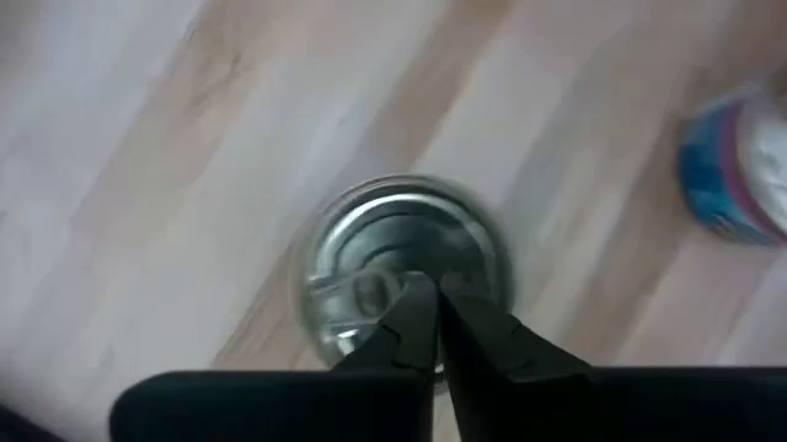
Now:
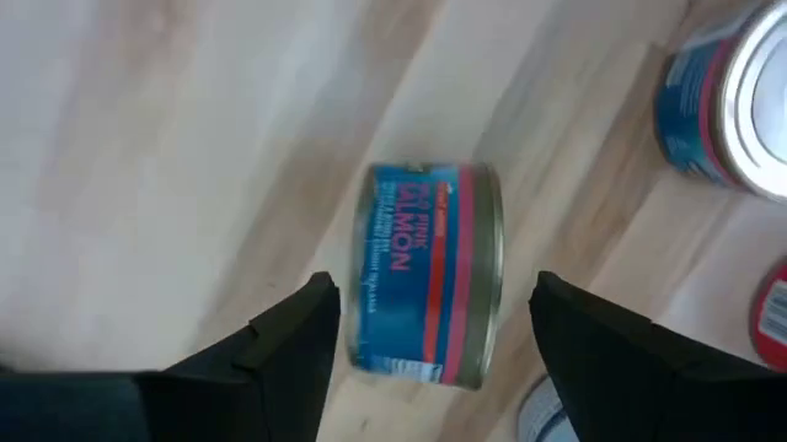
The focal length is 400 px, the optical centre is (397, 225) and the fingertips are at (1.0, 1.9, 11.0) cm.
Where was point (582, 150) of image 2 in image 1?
[607, 207]
